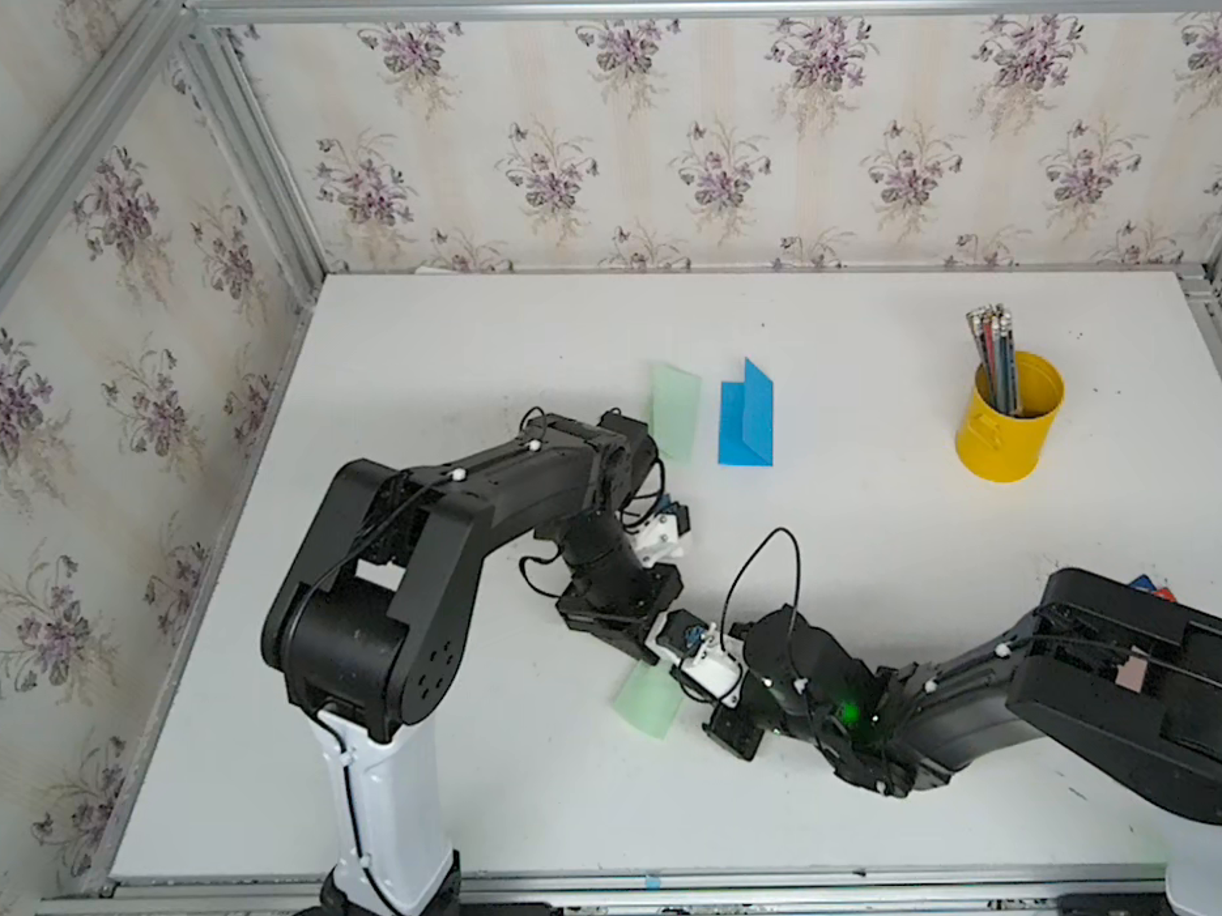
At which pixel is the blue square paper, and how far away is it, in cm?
(745, 422), 103.2 cm
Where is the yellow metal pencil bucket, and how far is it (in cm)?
(991, 443), 97.0 cm
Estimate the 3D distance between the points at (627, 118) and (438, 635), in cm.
73.9
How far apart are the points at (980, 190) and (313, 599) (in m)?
0.929
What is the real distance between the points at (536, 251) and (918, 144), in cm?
50.1
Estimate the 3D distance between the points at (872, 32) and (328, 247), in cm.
73.3
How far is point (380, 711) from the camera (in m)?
0.507
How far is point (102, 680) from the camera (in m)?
0.856
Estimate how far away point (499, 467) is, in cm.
62.2
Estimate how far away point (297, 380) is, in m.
1.118
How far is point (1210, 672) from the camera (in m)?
0.505
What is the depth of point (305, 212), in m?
1.181
